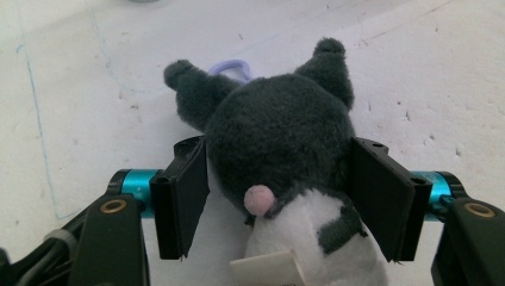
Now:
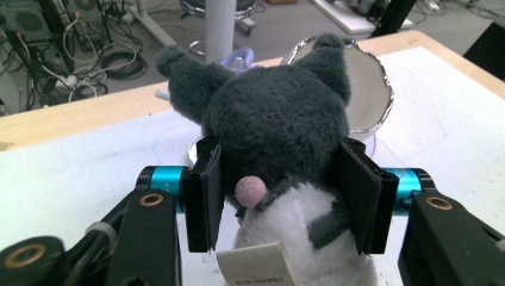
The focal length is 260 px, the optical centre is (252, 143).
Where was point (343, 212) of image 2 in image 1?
on the gripper
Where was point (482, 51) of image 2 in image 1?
out of view
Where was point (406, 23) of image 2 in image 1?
out of view
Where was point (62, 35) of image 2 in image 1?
out of view
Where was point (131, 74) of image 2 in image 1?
out of view
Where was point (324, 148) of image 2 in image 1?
on the gripper
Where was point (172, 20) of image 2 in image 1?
out of view
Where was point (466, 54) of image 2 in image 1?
out of view
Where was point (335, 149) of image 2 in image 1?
on the gripper
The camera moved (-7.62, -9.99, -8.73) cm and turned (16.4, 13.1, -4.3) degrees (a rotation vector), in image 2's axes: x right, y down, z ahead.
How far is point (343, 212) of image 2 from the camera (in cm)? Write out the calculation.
Same point in image 1: it moves with the camera, so can't triangulate
Estimated depth ≈ 8.0 cm
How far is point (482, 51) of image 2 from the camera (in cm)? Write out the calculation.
Same point in image 1: out of view, so can't triangulate
Estimated depth ≈ 165.8 cm
